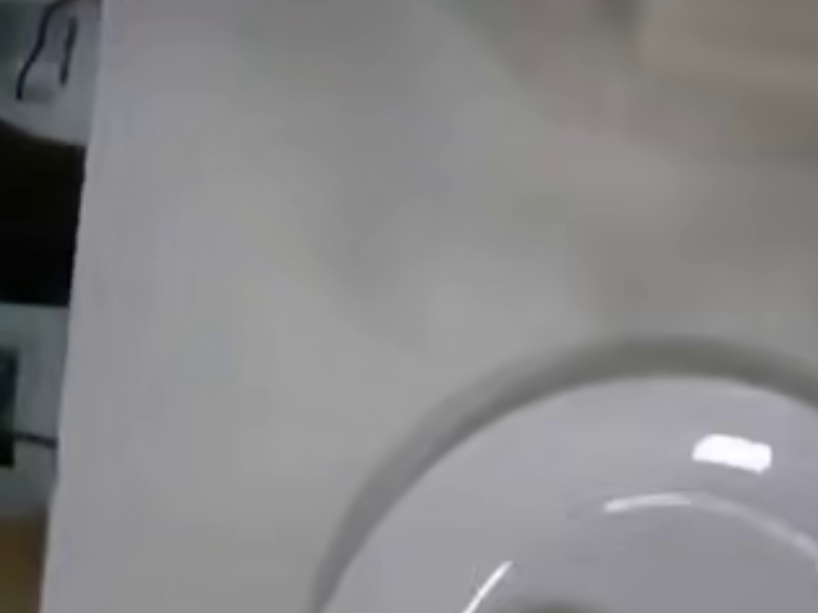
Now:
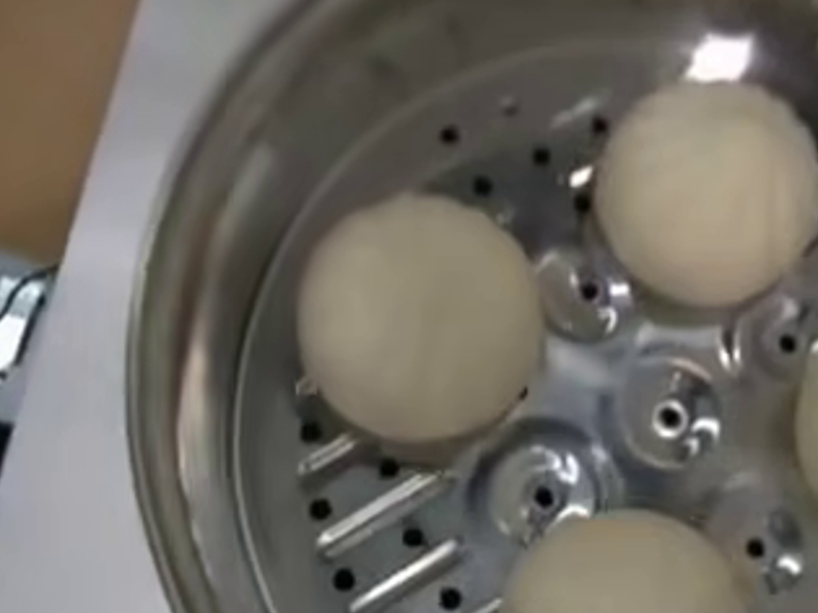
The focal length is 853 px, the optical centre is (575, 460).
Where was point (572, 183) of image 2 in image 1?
out of view
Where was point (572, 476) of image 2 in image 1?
out of view
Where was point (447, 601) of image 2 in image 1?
out of view
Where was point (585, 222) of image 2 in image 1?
out of view
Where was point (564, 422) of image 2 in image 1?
out of view
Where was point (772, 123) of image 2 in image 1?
out of view
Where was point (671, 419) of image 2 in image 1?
out of view
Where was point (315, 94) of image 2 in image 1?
out of view
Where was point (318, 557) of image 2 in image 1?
out of view
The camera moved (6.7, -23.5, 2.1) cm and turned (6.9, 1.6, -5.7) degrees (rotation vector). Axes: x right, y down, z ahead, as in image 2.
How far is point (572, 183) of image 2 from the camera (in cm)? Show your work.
Same point in image 1: out of view, so can't triangulate
Depth by eye ≈ 30.1 cm
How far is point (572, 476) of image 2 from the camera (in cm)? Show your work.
Same point in image 1: out of view, so can't triangulate
Depth by eye ≈ 27.7 cm
